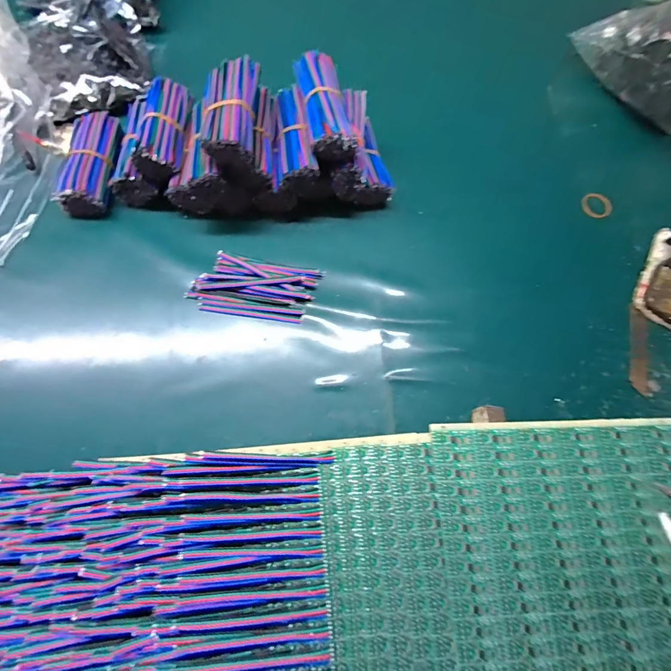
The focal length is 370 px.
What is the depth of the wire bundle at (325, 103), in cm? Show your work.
Endpoints: (311, 50), (339, 167)
Actual span ≈ 11.0 cm
Apparent span = √((339 − 311)² + (167 − 50)²) = 120 px
Distance from the camera = focal length × actual span ÷ apparent span = 370 × 11.0 ÷ 120 = 33.9 cm
